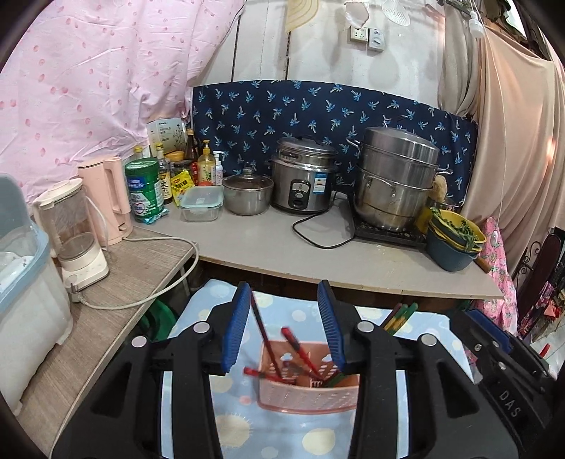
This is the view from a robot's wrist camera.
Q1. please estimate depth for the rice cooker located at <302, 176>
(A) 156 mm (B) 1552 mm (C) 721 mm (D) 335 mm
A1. C

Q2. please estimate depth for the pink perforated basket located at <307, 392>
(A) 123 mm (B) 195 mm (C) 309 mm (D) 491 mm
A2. B

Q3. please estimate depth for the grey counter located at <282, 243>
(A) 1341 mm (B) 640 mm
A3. B

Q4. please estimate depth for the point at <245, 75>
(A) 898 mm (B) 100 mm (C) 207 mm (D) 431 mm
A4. A

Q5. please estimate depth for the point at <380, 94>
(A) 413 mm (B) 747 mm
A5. B

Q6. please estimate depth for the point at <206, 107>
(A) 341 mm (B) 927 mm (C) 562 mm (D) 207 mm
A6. B

